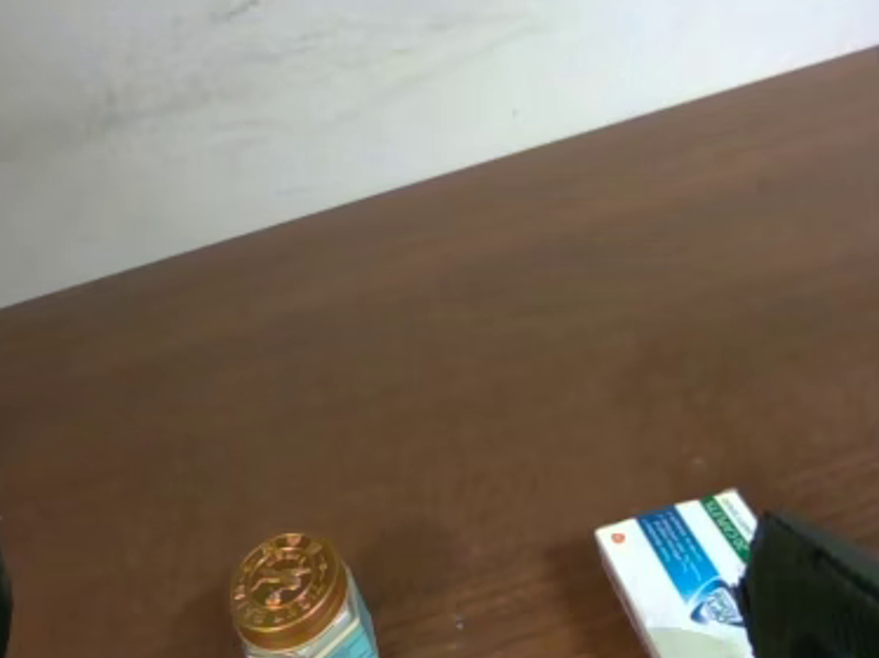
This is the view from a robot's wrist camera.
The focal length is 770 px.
To aim the arm at the small gold-lidded jar at 299,619, jog it 1.0 inches to the left and 4.9 inches down.
For alignment with the white medicine box at 689,581, the direction of travel is right.
In the pointing direction, the distance still to close between the jaws and the small gold-lidded jar at 299,619 is 3.8 inches.
